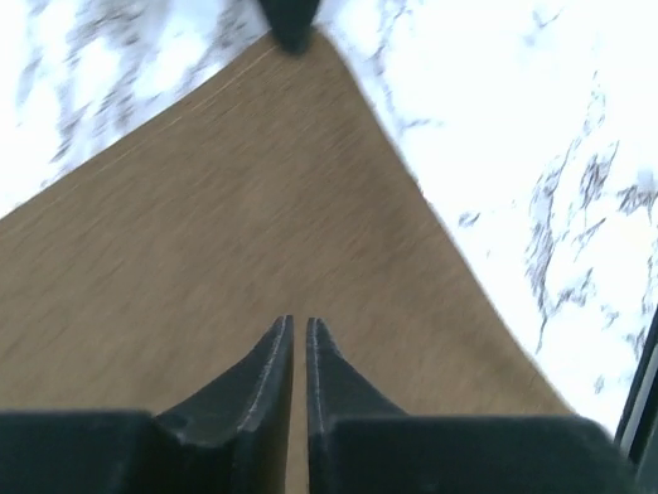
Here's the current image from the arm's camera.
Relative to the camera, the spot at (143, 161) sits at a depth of 9.1 in.
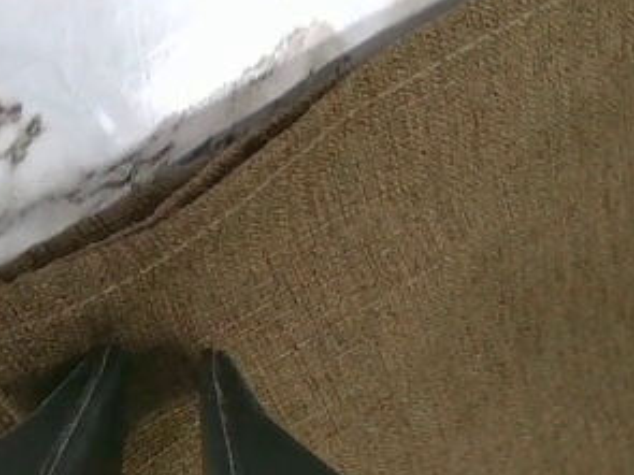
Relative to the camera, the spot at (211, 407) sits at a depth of 4.5 in.
